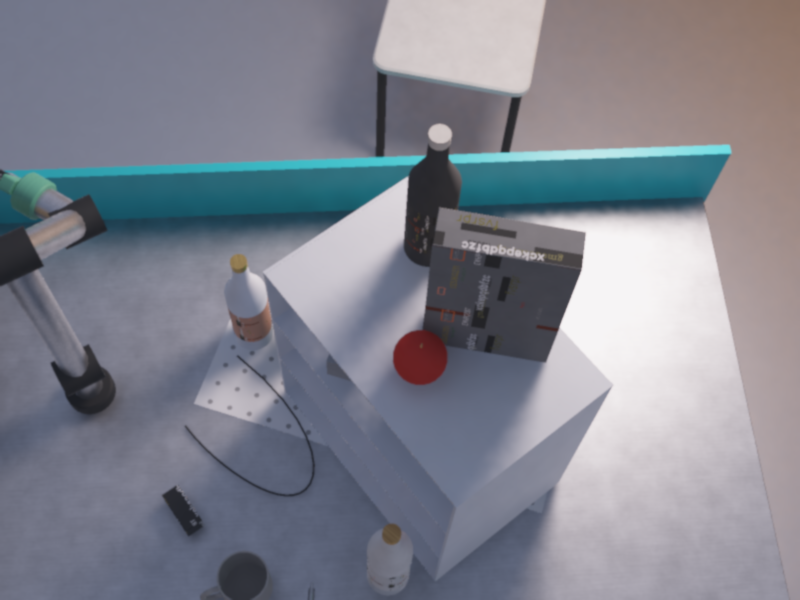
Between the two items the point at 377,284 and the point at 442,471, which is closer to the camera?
the point at 442,471

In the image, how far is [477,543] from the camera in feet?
6.344

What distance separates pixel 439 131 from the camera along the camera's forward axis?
1415 mm

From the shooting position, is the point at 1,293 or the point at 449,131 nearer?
the point at 449,131

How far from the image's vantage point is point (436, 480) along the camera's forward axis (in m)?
1.518

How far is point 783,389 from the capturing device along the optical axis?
307.8 cm

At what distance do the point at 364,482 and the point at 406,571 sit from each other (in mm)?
245

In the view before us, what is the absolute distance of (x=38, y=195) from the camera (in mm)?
1824

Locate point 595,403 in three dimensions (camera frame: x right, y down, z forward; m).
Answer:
(0.291, 0.154, 1.611)

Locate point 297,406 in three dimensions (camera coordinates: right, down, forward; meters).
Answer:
(-0.198, 0.205, 2.084)

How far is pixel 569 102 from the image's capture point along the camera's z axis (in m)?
3.497

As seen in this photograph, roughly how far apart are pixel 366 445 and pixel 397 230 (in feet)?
1.346

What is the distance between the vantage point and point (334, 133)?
3.416m

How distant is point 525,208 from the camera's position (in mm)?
2301

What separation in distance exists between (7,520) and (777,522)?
6.484 feet

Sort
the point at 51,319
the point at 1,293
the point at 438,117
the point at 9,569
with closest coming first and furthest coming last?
the point at 51,319, the point at 9,569, the point at 1,293, the point at 438,117

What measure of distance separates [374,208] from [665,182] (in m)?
0.820
